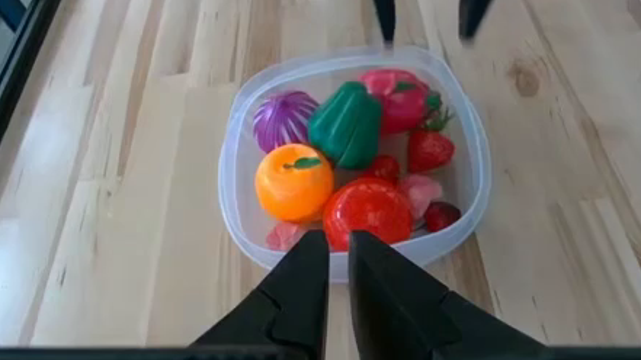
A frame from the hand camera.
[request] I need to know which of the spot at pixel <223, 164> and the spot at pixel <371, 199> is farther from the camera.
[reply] spot at pixel <223, 164>
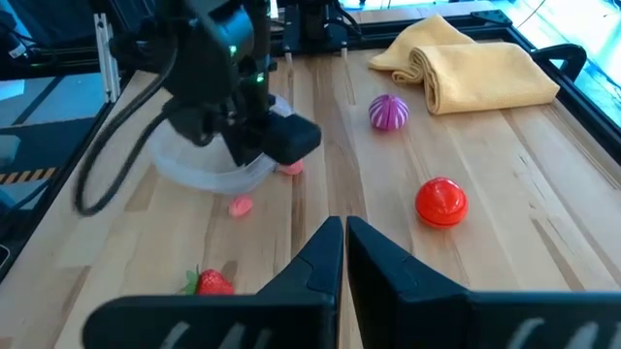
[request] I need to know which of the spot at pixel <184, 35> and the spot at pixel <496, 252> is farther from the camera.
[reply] spot at pixel <496, 252>
